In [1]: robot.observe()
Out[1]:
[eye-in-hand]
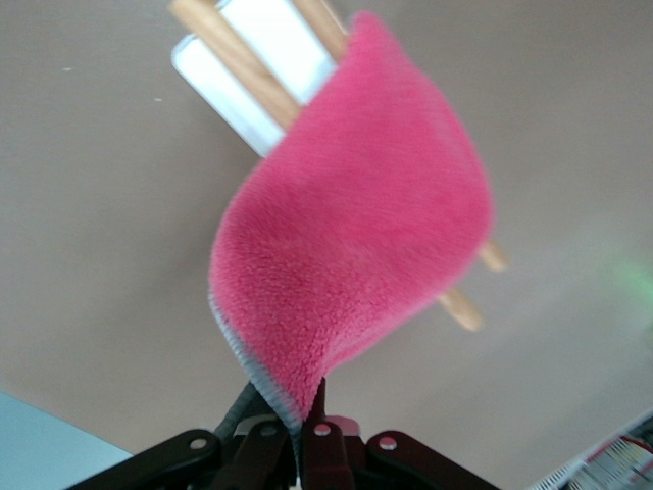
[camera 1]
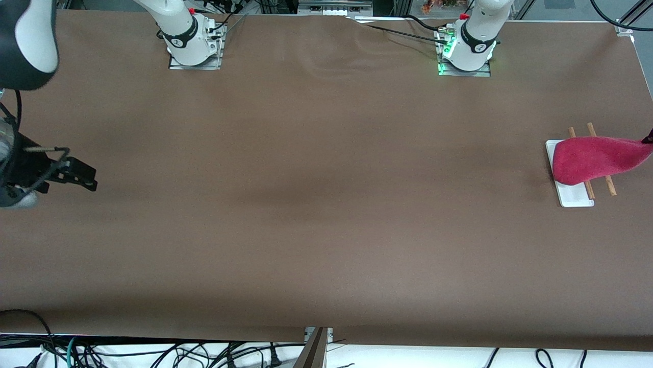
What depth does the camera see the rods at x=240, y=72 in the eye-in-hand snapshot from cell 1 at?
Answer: 0.159 m.
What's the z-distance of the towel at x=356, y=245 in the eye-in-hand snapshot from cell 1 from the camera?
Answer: 0.177 m.
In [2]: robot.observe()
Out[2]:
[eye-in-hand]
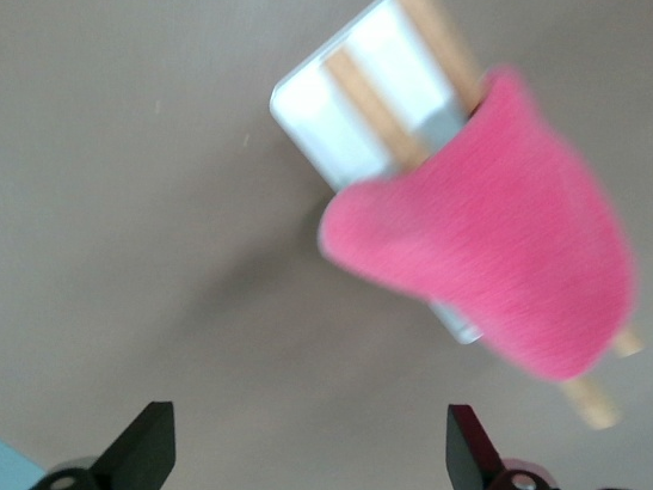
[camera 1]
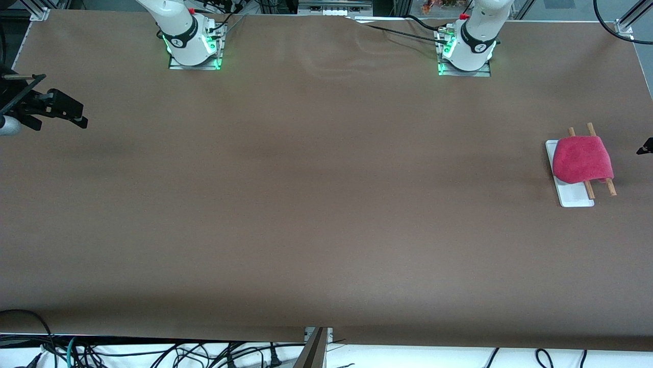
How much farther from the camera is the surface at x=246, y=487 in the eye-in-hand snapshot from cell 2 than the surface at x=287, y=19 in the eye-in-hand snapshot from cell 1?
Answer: 0.126 m.
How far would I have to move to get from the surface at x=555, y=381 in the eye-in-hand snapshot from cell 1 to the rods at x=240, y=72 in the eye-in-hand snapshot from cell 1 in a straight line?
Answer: 0.527 m.
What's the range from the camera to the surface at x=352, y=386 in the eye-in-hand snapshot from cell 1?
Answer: 0.427 m.
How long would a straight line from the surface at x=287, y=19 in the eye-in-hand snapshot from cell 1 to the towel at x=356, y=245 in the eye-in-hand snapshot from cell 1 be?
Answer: 0.179 m.
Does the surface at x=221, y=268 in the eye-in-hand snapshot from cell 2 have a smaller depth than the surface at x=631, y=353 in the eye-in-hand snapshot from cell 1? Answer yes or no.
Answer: Yes.
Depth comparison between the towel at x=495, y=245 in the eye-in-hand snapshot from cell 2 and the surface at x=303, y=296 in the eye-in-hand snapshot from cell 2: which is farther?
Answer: The surface at x=303, y=296 in the eye-in-hand snapshot from cell 2.
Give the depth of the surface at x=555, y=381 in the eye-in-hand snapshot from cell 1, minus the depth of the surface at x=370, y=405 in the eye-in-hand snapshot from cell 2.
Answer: 0.128 m.
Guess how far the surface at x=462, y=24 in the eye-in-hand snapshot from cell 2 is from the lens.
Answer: 0.280 m.
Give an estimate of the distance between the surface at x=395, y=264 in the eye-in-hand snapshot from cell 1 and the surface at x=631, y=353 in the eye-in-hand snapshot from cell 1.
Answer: 0.500 m.
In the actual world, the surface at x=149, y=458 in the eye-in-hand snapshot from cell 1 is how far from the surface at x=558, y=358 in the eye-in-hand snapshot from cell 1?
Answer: 0.507 m.
